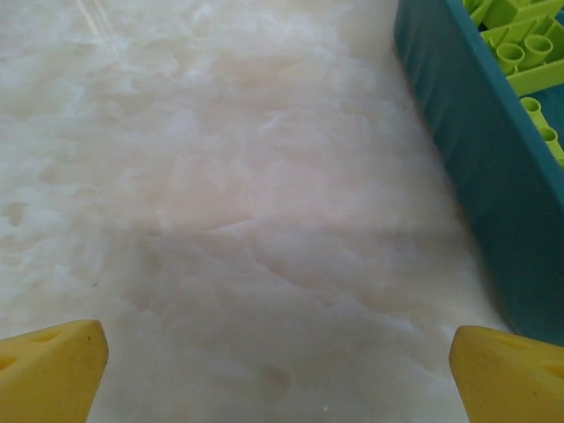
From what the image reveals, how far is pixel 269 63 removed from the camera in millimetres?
206

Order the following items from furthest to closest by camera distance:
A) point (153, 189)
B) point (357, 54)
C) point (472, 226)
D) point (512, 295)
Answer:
1. point (357, 54)
2. point (153, 189)
3. point (472, 226)
4. point (512, 295)

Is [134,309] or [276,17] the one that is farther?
[276,17]

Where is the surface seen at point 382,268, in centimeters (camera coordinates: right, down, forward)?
(4.6, 2.3, 15.0)

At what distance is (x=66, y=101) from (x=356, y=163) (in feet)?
0.55

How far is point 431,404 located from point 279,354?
5.9cm

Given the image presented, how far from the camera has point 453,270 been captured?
0.15m

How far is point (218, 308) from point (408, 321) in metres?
0.08

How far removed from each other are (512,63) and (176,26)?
0.637ft

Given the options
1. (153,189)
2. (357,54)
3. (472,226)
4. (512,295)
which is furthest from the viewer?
(357,54)

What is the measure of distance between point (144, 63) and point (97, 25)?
54mm

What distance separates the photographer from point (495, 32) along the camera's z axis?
17.3 cm

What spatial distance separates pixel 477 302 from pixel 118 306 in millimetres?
150

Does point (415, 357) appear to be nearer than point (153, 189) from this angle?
Yes

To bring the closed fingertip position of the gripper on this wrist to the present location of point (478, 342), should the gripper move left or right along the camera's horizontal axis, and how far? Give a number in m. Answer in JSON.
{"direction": "right", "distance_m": 0.048}

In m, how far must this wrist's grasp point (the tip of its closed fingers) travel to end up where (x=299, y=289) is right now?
0.05

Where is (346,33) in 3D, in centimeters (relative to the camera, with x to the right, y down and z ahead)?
(4.4, -11.2, 21.4)

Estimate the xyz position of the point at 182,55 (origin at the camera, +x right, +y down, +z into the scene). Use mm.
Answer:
(-57, -97, 211)

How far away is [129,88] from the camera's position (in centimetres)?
20.2

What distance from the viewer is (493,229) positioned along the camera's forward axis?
128 millimetres

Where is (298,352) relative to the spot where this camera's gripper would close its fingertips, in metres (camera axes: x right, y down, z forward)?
(0.008, 0.020, 0.043)

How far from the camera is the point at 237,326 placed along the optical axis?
142mm

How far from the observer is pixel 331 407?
5.03 inches

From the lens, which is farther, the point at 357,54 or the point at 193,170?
the point at 357,54

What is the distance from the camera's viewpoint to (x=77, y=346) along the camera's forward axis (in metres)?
0.08

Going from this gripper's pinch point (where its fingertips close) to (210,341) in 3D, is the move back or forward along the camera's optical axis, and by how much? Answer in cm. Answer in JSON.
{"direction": "forward", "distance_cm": 4.6}

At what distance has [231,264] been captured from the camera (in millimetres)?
153
